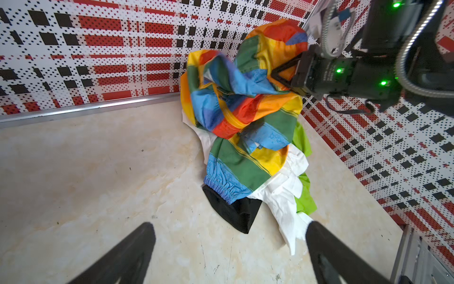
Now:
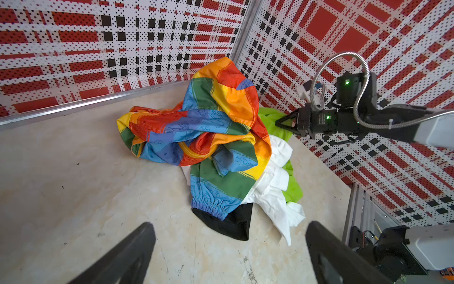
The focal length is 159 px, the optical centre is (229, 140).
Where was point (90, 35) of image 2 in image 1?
[167, 41]
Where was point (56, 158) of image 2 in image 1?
[127, 143]
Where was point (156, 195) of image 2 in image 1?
[200, 192]
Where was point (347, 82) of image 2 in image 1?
moved
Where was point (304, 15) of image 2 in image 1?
hidden
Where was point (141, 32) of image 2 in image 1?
[206, 40]
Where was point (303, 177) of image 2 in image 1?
[346, 205]
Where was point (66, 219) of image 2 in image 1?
[130, 197]
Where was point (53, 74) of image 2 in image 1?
[133, 72]
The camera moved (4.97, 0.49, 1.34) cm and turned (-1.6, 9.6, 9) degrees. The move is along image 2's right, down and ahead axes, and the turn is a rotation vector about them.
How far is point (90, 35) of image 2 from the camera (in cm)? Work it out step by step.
In image 1: (167, 41)
Lens distortion: small, but non-square pixels can throw off triangulation
Estimated depth ≈ 36.1 cm
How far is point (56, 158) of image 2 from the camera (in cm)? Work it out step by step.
In image 1: (127, 143)
Lens distortion: small
With the camera's turn undone = (127, 143) rotated by (1.6, -9.6, -9) degrees = (86, 159)
Disparity in x = 86 - 56 = 30 px
Pixels from centre = 86 - 229 = -143 px
Depth = (focal length · move right - pixels from centre · move ahead) / disparity = (159 · 4.97 - (-143) · 1.34) / 30 = (790.23 - (-191.62)) / 30 = 981.85 / 30 = 32.7 cm
